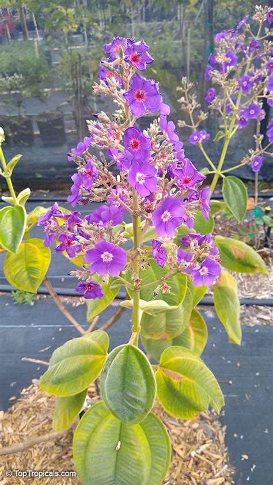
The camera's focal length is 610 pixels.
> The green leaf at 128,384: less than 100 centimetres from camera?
Yes
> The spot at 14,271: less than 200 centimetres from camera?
Yes
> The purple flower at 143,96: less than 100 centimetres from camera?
Yes
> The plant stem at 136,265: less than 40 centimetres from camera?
No
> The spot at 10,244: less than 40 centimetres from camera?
No
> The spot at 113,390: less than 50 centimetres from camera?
No
